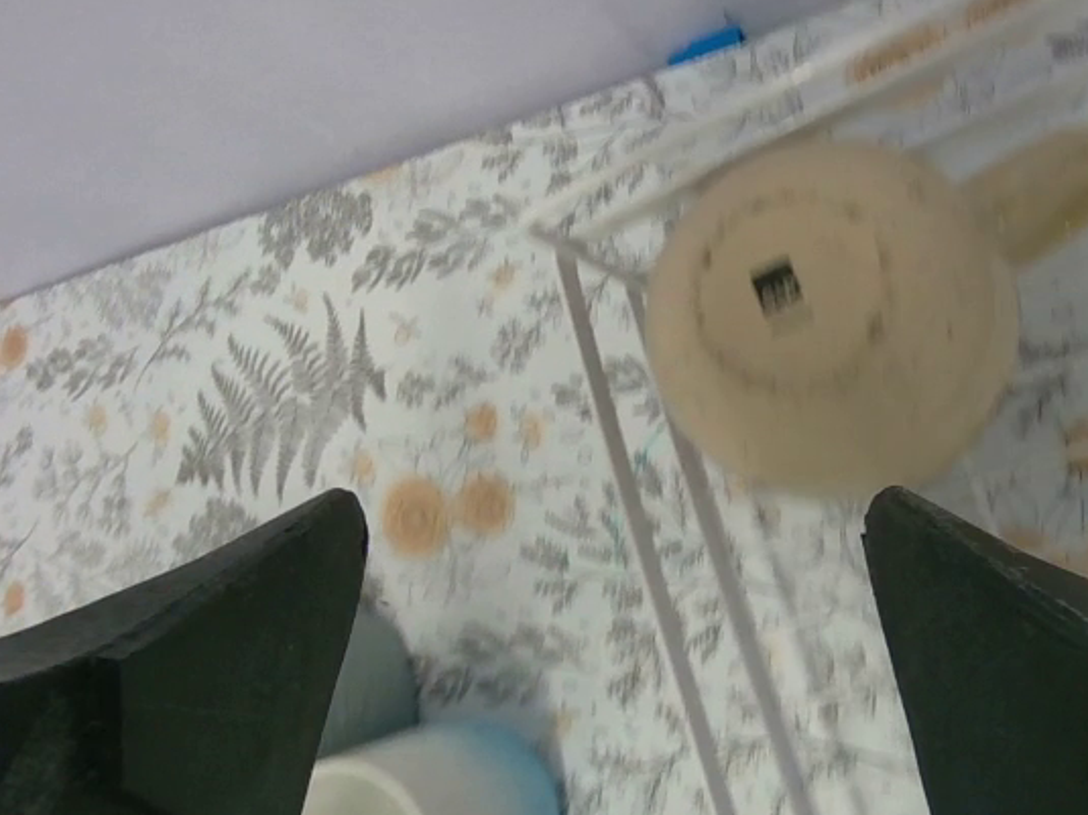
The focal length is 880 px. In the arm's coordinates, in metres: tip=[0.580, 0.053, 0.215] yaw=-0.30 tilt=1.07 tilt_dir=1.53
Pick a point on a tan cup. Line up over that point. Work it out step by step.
Tan cup: at (826, 320)
Going straight down, the gripper lands at: (855, 515)
Gap right in the image: about 0.022 m (as if seen from straight overhead; perspective puts the point's pixel left of the landing spot)
Gap up in the image: about 0.045 m
Image right, in the arm's axes = (cos(yaw), sin(yaw)) = (cos(-0.30), sin(-0.30)) = (0.955, -0.296)
Image up, in the arm's axes = (-sin(yaw), cos(yaw)) = (0.296, 0.955)
Move = gap right * image right + gap up * image up = 0.022 * (0.955, -0.296) + 0.045 * (0.296, 0.955) = (0.034, 0.036) m
Target = tip + move = (0.580, 0.053) + (0.034, 0.036) = (0.614, 0.089) m
Length of the move = sqrt(0.034^2 + 0.036^2) = 0.050 m
Already lined up (within 0.02 m)? 0.050 >= 0.02, so no
